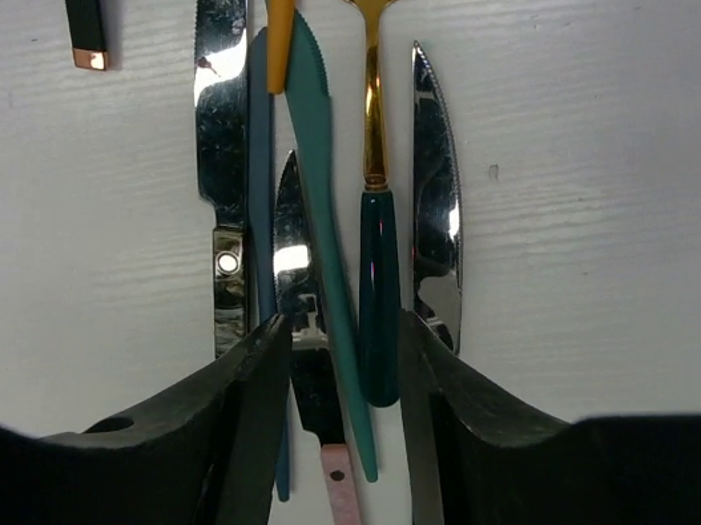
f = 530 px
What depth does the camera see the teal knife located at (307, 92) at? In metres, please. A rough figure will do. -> 0.17 m
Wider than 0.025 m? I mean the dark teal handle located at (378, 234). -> no
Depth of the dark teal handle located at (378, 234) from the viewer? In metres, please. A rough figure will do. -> 0.18 m
